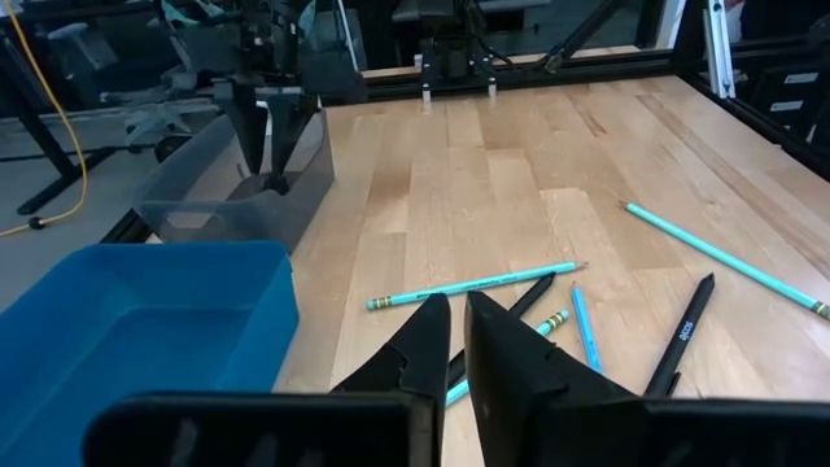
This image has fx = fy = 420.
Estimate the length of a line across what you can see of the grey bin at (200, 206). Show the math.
Real size: about 19.1 cm
Opposite edges: (141, 188), (333, 180)
Size in the image = sqrt((333 - 141)^2 + (188 - 180)^2) = 192 px
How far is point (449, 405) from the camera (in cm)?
27.2
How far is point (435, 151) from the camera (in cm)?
55.1
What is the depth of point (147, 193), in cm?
38.2
